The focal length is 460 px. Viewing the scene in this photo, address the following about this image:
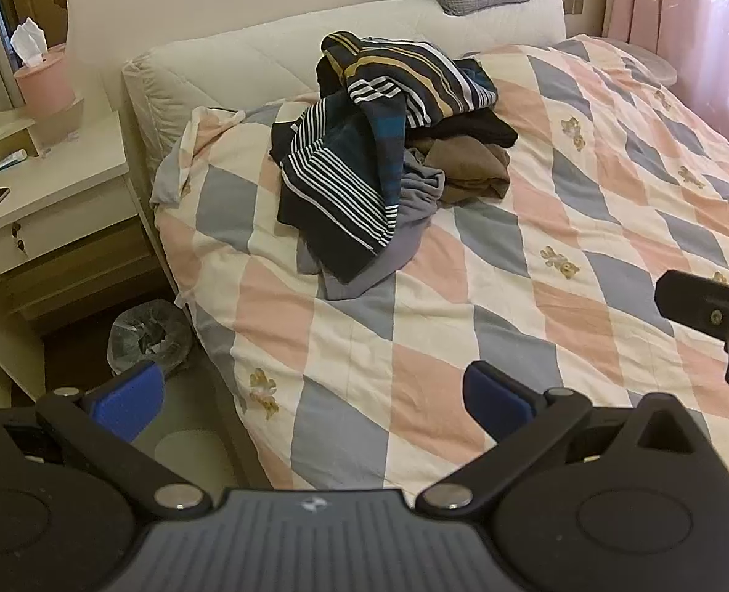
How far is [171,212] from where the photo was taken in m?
0.827

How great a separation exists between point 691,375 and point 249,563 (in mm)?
758

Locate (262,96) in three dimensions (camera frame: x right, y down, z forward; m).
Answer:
(-0.243, -0.483, 1.033)

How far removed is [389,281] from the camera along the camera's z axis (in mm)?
715

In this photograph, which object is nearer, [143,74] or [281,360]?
[281,360]

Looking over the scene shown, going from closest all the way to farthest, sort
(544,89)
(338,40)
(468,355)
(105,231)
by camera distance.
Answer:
(468,355) < (338,40) < (544,89) < (105,231)

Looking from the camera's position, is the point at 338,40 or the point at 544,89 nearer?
the point at 338,40

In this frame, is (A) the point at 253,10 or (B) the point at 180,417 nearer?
(A) the point at 253,10

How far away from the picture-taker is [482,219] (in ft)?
2.655

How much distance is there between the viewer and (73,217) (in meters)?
0.863

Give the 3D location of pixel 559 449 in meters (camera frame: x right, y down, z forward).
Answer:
(0.037, 0.029, 0.079)

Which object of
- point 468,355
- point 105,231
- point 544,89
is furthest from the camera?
point 105,231

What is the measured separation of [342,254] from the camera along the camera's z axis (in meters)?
0.697

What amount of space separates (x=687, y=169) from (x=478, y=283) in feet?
2.357

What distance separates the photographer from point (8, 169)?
88.4 centimetres

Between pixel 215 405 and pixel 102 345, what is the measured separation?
1.610 ft

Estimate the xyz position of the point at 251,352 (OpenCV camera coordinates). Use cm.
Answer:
(-16.6, 8.4, 67.1)

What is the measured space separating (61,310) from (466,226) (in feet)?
4.434

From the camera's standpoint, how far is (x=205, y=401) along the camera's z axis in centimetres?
126.5

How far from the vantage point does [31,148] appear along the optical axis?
910 millimetres

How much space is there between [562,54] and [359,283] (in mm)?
876

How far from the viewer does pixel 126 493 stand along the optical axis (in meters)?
0.060

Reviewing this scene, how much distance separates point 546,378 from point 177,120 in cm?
96.7
